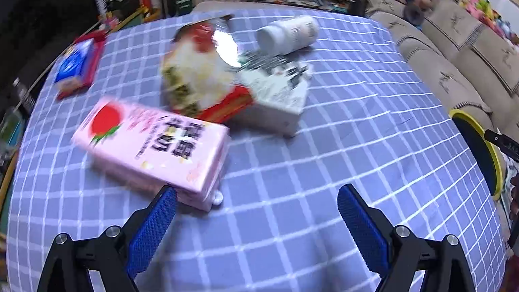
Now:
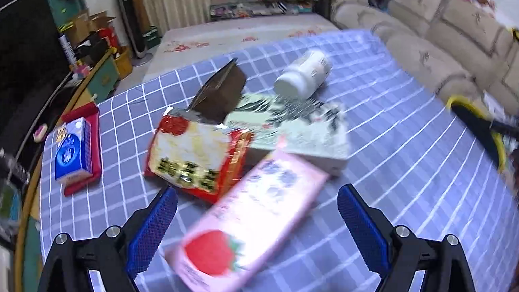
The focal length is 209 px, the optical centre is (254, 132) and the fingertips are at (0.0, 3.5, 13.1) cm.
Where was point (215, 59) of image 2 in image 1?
[215, 12]
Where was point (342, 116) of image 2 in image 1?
[308, 75]
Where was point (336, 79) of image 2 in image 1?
[325, 48]
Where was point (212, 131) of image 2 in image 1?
[182, 61]
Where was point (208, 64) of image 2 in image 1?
[207, 15]
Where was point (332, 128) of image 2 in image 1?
[291, 82]
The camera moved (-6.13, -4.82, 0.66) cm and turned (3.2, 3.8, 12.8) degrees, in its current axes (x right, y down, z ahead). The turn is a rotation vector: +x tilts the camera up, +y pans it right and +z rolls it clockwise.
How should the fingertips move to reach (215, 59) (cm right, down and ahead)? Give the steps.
Same point in image 1: (215, 12)
Lens distortion: too large to triangulate
Depth by eye ≈ 28.5 cm
Right of the camera ≈ -5.7 cm
Down from the camera ≈ -10.5 cm
Offset = (right, down, depth) - fingertips = (-5.7, -10.5, 28.5) - (0.0, 3.5, 13.1) = (-5.7, -14.0, 15.4) cm
Between the fingers? no
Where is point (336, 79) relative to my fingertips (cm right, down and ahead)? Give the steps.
Same point in image 1: (325, 48)
Lens distortion: large, but it has little effect on this depth
With the camera's turn undone = (325, 48) rotated by (-3.2, -3.8, -12.8) degrees = (290, 51)
Shift in x = 290 - 336 = -46 px
Pixels from centre = 290 - 254 = 36 px
Depth = (focal length × move right - pixels from centre × move ahead) / shift = (209 × (-6.13) - 36 × 0.66) / (-46) = (-1281.17 - 23.76) / (-46) = -1304.93 / (-46) = 28.4 cm
Right of the camera ≈ 12.0 cm
Down from the camera ≈ -7.7 cm
Offset = (right, down, depth) - fingertips = (12.0, -7.7, 28.4) - (0.0, 3.5, 13.1) = (12.0, -11.2, 15.3) cm
Between the fingers? no
